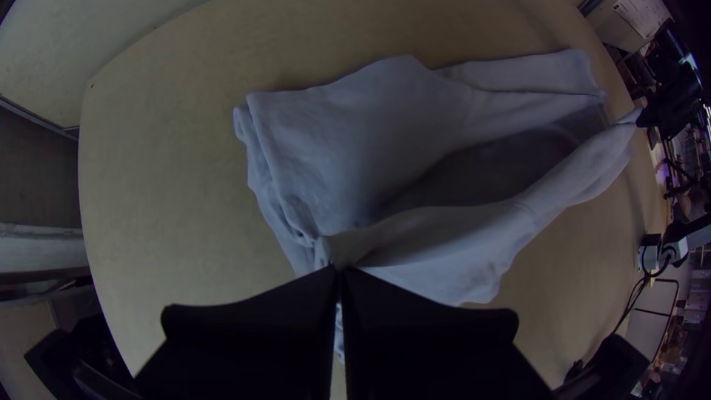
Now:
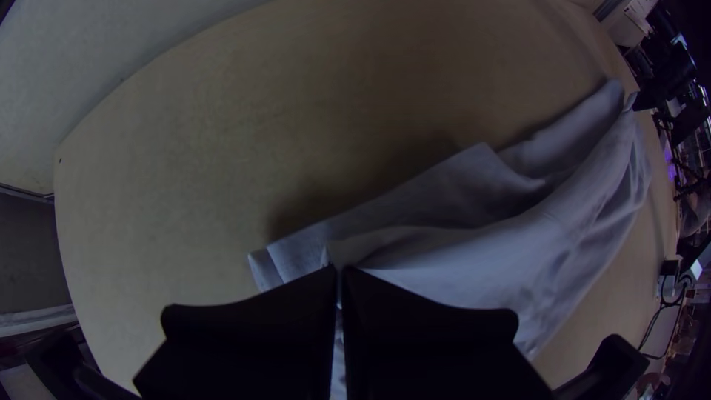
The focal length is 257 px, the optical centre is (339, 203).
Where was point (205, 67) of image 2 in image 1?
[221, 17]
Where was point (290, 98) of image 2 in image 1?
[278, 34]
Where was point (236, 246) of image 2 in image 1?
[227, 118]
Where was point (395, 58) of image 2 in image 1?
[356, 13]
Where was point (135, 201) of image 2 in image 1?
[158, 99]
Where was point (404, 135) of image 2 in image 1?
[354, 56]
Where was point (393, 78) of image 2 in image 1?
[352, 24]
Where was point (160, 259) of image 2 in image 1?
[168, 135]
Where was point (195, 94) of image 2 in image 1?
[213, 33]
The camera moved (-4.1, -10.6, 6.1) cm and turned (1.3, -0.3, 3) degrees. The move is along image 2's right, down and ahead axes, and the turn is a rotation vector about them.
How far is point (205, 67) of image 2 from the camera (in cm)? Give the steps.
In image 1: (221, 17)
Lens distortion: too large to triangulate
Depth ≈ 19.4 cm
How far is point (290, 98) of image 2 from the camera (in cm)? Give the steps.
In image 1: (278, 34)
Lens distortion: too large to triangulate
Depth ≈ 19.2 cm
